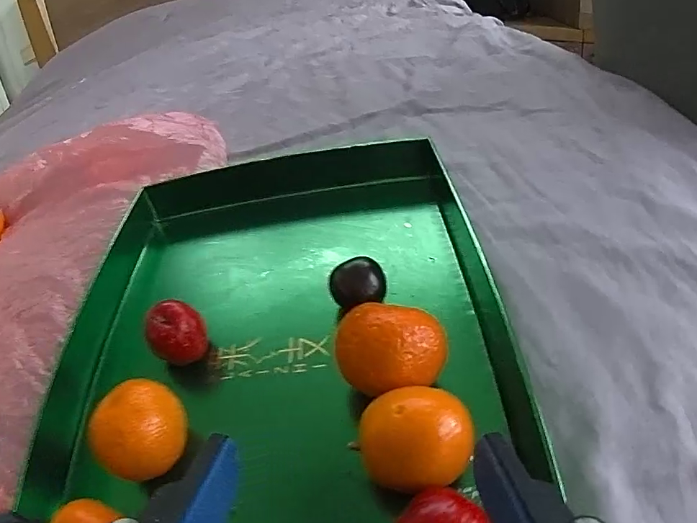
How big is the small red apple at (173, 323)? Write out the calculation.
Real size ≈ 3.4 cm
Edges: (166, 300), (186, 366)
Apparent size = √((186 - 166)² + (366 - 300)²) = 69 px
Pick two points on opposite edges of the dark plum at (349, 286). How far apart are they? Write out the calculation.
Real size ≈ 2.9 cm
Edges: (330, 295), (384, 272)
Apparent size = √((384 - 330)² + (295 - 272)²) = 59 px
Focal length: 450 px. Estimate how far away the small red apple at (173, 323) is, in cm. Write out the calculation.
Depth = focal length × real size / apparent size = 450 × 3.4 / 69 = 22.2 cm
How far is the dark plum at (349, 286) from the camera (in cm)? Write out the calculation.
Depth = focal length × real size / apparent size = 450 × 2.9 / 59 = 22.1 cm
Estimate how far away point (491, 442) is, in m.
0.107
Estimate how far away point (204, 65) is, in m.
0.691
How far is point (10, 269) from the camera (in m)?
0.303
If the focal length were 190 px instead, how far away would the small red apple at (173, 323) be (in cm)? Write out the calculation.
Depth = focal length × real size / apparent size = 190 × 3.4 / 69 = 9.4 cm
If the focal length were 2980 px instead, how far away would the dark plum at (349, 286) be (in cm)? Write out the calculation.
Depth = focal length × real size / apparent size = 2980 × 2.9 / 59 = 146.5 cm
